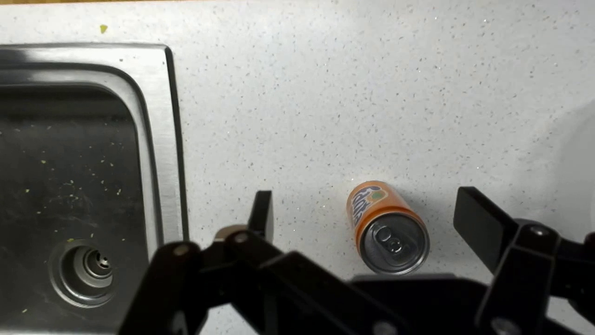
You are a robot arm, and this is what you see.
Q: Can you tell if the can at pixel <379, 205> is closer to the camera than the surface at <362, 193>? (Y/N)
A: Y
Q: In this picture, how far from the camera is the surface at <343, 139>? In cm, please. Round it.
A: 36 centimeters from the camera.
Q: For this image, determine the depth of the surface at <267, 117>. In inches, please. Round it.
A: 14 inches from the camera.
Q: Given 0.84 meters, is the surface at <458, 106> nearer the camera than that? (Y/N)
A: Y
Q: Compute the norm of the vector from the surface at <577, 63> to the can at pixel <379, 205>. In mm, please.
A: Around 251 millimeters.
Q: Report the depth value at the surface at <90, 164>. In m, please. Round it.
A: It's 0.51 meters away.
